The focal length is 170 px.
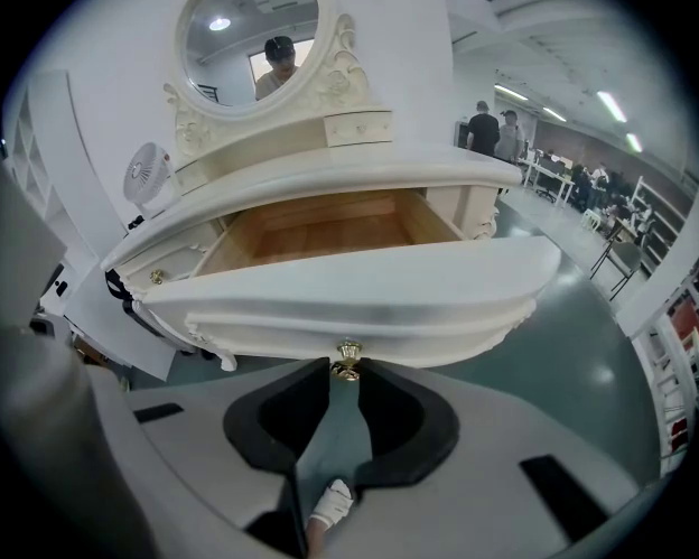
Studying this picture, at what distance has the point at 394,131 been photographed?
0.35 metres

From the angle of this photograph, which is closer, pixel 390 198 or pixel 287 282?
pixel 287 282

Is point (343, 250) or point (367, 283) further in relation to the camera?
point (343, 250)

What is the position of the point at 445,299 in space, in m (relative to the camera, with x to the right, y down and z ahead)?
(0.056, 0.012, 0.091)

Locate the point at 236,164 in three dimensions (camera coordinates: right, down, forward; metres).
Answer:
(-0.354, -0.364, 0.411)

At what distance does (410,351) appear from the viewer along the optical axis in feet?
0.40

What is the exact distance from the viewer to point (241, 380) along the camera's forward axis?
0.07m

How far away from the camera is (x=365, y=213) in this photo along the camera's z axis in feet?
1.12

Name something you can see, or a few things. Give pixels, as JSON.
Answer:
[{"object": "little brass knob", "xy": [346, 361]}]

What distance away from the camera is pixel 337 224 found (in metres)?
0.33

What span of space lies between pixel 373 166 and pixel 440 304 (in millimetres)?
158

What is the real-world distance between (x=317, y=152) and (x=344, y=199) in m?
0.14

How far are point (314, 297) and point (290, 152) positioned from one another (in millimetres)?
517

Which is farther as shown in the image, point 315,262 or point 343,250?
point 343,250

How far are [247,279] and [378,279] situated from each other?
0.09m

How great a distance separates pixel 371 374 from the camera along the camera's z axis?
8.6 cm

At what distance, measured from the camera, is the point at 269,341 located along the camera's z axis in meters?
0.13

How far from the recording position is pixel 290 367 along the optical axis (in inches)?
3.45
